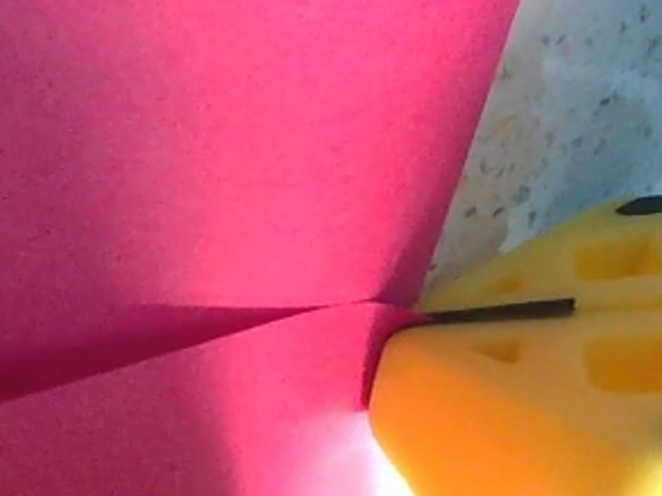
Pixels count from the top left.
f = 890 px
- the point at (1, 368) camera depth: 7.0 cm
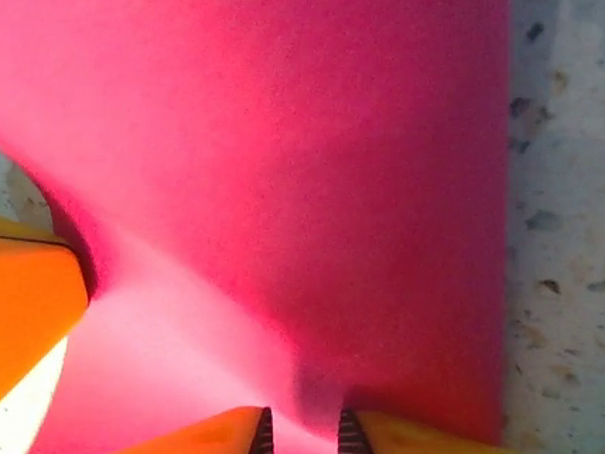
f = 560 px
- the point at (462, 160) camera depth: 6.6 cm
